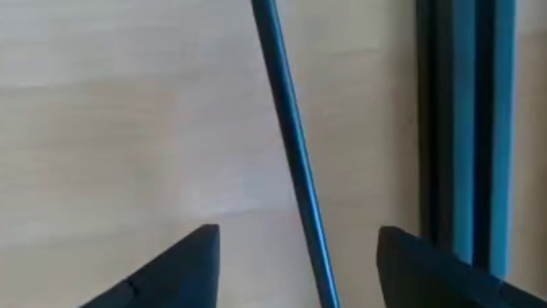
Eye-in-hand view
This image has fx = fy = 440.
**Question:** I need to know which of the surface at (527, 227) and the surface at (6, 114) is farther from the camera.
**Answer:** The surface at (527, 227) is the more distant one.

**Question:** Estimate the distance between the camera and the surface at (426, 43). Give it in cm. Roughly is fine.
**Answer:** The depth is 14 cm.

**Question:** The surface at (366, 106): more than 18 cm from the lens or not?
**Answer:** Nope

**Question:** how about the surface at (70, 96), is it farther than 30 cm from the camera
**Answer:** Nope

